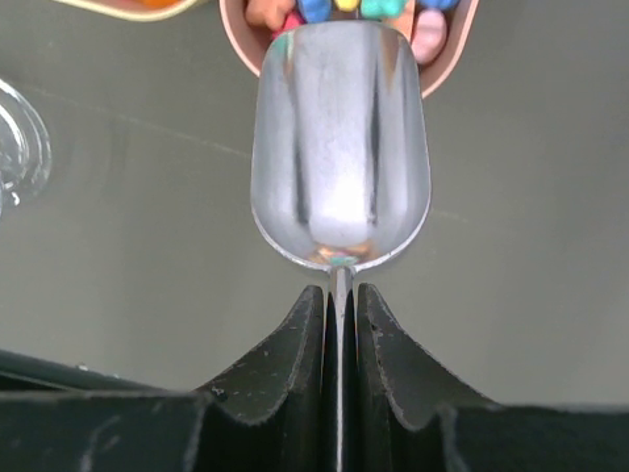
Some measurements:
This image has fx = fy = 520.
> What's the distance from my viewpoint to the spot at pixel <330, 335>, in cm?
roughly 12 centimeters
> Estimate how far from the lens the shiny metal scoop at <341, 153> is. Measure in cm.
roughly 14 centimeters
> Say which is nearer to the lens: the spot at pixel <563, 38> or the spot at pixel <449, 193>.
the spot at pixel <563, 38>
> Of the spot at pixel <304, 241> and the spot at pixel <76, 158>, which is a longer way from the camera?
the spot at pixel <76, 158>
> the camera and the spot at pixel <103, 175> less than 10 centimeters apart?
no
